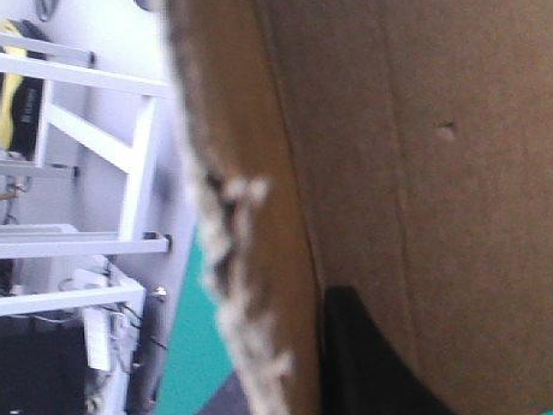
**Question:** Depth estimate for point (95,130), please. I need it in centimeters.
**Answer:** 258.3 cm or so.

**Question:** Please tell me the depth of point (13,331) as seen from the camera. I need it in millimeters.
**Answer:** About 2207 mm.

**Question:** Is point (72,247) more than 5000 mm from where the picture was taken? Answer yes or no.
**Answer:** No

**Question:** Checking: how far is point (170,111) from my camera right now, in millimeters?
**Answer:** It's about 2364 mm away.

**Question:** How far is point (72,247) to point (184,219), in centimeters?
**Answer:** Roughly 40.3 cm in a straight line.

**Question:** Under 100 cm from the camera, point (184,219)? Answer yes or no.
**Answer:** No

